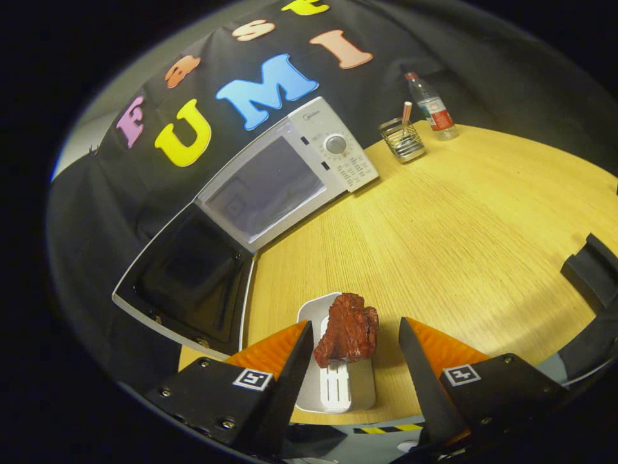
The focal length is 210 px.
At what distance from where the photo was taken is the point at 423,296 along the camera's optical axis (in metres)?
0.18

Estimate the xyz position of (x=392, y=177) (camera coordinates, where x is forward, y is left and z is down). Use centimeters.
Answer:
(41.2, -17.3, -13.7)

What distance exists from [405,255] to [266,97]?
2.765 feet

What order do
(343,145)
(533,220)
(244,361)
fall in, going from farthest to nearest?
1. (343,145)
2. (533,220)
3. (244,361)

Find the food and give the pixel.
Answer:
(348, 330)

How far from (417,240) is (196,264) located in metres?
0.39

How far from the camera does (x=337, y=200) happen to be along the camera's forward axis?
0.49 m

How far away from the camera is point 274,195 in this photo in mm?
498

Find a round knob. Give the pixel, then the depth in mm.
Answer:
[336, 144], 362 mm

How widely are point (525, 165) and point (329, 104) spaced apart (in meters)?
0.72

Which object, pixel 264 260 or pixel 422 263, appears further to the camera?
pixel 264 260

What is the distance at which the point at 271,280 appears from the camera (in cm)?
42.2

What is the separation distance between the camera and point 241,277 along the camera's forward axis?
0.45m

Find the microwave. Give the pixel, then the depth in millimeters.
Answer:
(272, 180), 465 millimeters

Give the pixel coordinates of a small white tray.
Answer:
(343, 381)

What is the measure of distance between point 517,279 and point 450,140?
0.42 m

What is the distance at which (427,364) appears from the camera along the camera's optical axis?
6.9 cm

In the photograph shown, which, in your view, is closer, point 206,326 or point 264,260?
point 206,326

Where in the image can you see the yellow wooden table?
(484, 226)

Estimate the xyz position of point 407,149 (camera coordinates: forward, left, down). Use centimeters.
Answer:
(39.0, -20.4, -21.2)

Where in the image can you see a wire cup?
(402,140)

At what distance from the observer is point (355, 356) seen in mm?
109

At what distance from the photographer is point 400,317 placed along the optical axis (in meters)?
0.18
